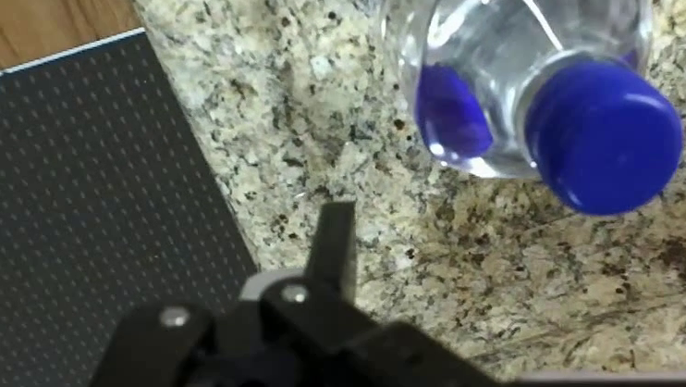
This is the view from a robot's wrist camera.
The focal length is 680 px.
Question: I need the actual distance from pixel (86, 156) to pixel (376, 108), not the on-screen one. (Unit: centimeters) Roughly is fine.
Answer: 103

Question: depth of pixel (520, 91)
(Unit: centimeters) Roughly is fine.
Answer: 15

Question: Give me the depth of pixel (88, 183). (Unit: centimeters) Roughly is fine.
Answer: 126

